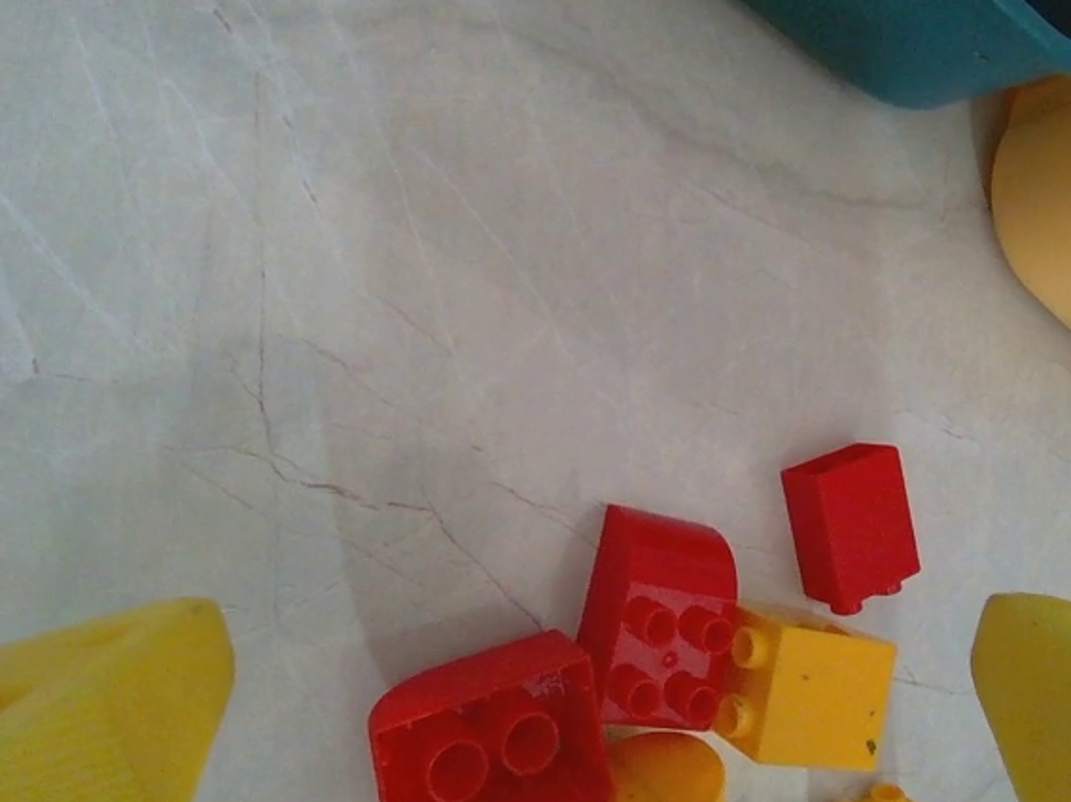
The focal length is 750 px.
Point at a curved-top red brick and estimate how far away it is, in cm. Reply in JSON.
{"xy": [651, 610], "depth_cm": 16.7}
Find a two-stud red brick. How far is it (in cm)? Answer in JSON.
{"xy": [492, 732], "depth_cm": 15.3}
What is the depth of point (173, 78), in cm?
15.1
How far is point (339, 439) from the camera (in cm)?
16.3
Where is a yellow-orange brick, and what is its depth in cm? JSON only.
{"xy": [818, 689], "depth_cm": 17.6}
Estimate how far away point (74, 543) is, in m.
0.141
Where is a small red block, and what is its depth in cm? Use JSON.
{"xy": [850, 524], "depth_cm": 20.4}
